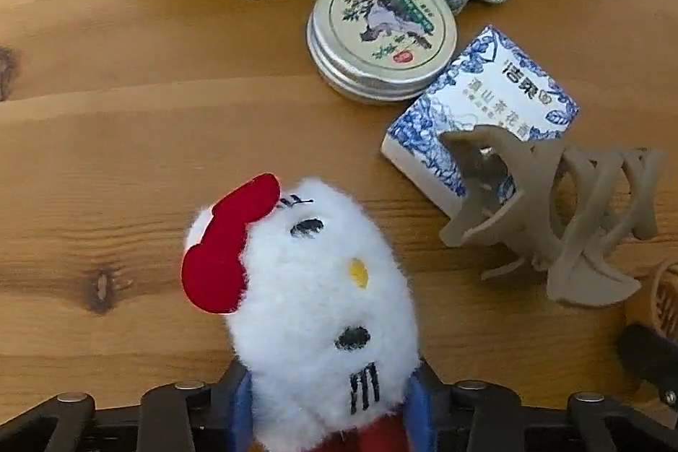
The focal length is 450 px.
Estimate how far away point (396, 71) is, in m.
0.15
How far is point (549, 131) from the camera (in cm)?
15.0
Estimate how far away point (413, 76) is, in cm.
15.1
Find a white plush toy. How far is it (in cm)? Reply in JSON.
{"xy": [313, 316], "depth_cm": 10.5}
